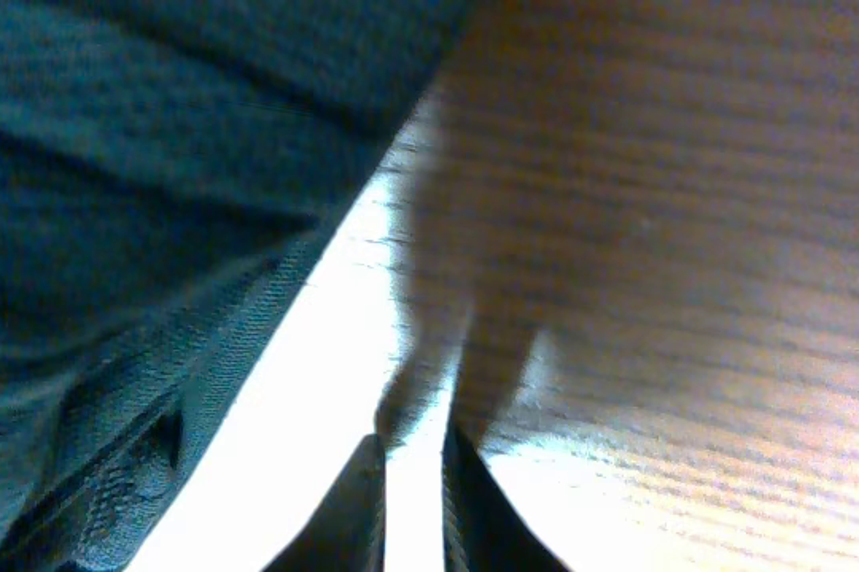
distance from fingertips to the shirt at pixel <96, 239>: 7 cm.
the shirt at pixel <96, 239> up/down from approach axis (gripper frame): 4 cm up.
